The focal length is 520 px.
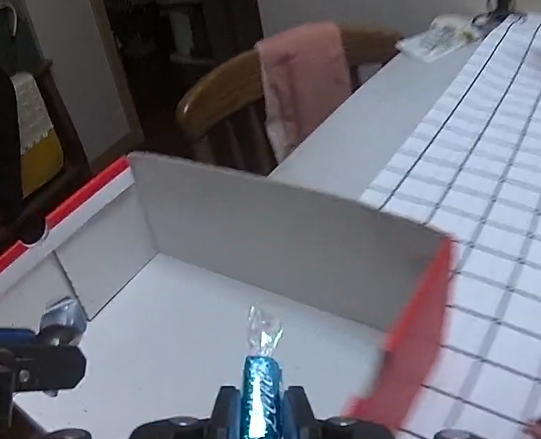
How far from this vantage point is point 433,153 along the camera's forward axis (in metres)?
0.550

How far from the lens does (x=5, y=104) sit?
1.551 meters

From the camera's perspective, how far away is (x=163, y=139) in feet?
7.647

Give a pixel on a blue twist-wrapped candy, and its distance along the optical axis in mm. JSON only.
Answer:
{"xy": [261, 405], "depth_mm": 126}

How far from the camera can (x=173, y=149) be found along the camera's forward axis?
87.75 inches

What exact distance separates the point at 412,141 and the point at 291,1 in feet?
2.520

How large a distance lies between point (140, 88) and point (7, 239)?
1.522 meters

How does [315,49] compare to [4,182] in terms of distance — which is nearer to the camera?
[315,49]

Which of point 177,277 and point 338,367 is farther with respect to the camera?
point 177,277

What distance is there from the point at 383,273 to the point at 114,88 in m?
2.058

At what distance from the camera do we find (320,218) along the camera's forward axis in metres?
0.343

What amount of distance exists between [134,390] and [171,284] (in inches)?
4.36

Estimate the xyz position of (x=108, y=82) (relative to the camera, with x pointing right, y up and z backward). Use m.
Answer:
(-0.691, 0.602, -2.116)

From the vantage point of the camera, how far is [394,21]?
1.086 metres

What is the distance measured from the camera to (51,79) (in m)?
1.768

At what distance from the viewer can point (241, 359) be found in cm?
37.2

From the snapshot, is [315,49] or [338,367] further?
[315,49]

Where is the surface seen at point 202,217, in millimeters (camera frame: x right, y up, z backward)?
(-54, 2, -416)
